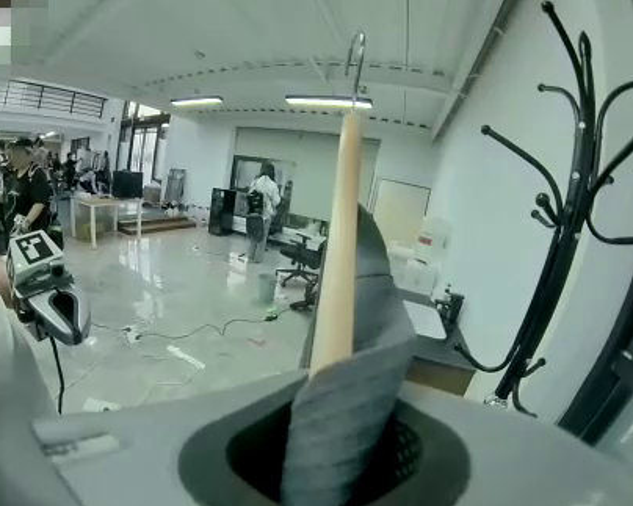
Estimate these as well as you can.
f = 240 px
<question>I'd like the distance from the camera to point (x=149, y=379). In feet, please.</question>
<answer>around 4 ft</answer>
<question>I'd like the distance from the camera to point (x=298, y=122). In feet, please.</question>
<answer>around 14 ft</answer>
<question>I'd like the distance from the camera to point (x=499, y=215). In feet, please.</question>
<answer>around 3 ft</answer>
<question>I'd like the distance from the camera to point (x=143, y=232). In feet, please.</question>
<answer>around 13 ft</answer>
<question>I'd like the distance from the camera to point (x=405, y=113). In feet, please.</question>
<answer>around 11 ft</answer>
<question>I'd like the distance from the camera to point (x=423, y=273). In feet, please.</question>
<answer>around 6 ft</answer>
